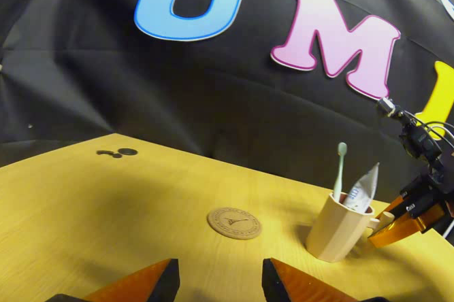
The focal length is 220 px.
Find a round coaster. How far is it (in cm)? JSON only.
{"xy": [233, 223], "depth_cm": 33.7}
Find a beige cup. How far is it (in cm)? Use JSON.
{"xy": [342, 223], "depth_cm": 27.0}
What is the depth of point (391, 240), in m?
0.237
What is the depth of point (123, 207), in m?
0.302
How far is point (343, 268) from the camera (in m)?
0.259
